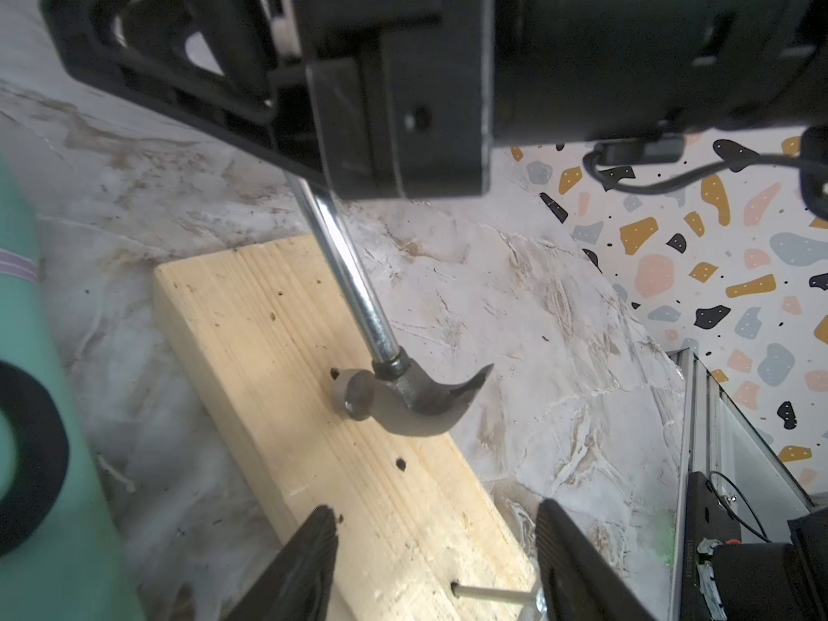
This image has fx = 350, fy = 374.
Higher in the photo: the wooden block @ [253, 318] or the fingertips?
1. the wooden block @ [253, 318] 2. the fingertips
1.
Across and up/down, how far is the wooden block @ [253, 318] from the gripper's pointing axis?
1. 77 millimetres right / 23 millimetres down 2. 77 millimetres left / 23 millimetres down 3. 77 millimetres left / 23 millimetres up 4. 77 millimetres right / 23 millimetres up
3.
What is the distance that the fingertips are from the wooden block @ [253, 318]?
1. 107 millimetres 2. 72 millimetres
1.
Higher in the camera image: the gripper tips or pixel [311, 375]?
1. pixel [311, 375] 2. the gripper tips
1.
